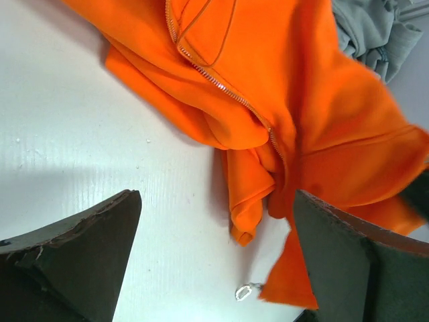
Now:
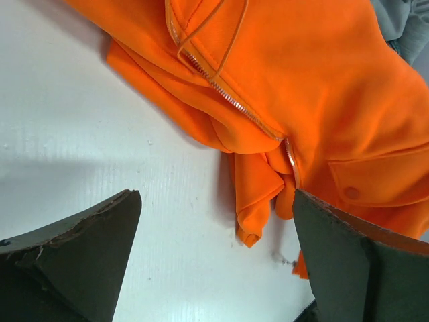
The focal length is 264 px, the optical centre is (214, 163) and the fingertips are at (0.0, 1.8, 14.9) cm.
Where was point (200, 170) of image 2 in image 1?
[196, 168]
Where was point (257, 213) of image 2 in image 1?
[250, 210]
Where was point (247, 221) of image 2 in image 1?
[239, 218]
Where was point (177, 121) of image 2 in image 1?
[172, 120]
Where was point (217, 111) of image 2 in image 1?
[211, 107]
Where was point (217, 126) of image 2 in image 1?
[211, 122]
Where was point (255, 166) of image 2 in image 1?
[246, 163]
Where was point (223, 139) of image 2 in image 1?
[218, 135]
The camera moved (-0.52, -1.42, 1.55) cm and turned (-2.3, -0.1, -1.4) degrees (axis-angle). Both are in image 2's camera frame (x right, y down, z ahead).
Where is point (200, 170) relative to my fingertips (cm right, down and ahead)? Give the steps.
In image 1: (196, 168)
Lens distortion: small
With the camera's turn undone = (196, 168) rotated by (2.3, 0.1, 1.4) degrees = (196, 157)
Parallax in y = 157 - 170 = -13 px
Pixels from centre = 157 - 163 = -6 px
Depth = (focal length * move down - pixels from centre * move ahead) / parallax = (264 * (-1.42) - (-6) * 1.55) / (-13) = (-374.88 - (-9.3)) / (-13) = -365.58 / (-13) = 28.1 cm
Right of the camera = (x - centre x) * depth / focal length = (200 - 214) * 28.1 / 264 = -1.5 cm
Down from the camera = (y - centre y) * depth / focal length = (170 - 163) * 28.1 / 264 = 0.7 cm
Offset = (right, down, depth) - fingertips = (-1.5, 0.7, 28.1) - (0.0, 1.8, 14.9) = (-1.5, -1.1, 13.2) cm
Would the fingertips close on that exact spot? no
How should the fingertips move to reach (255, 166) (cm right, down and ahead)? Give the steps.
In image 1: (246, 163)
Lens distortion: small
With the camera's turn undone = (246, 163) rotated by (2.3, 0.1, 1.4) degrees = (247, 153)
Parallax in y = 153 - 166 = -13 px
Pixels from centre = 153 - 163 = -10 px
Depth = (focal length * move down - pixels from centre * move ahead) / parallax = (264 * (-1.42) - (-10) * 1.55) / (-13) = (-374.88 - (-15.5)) / (-13) = -359.38 / (-13) = 27.6 cm
Right of the camera ≈ 4.2 cm
Down from the camera ≈ 0.2 cm
Offset = (right, down, depth) - fingertips = (4.2, 0.2, 27.6) - (0.0, 1.8, 14.9) = (4.2, -1.6, 12.7) cm
Would the fingertips close on that exact spot? no
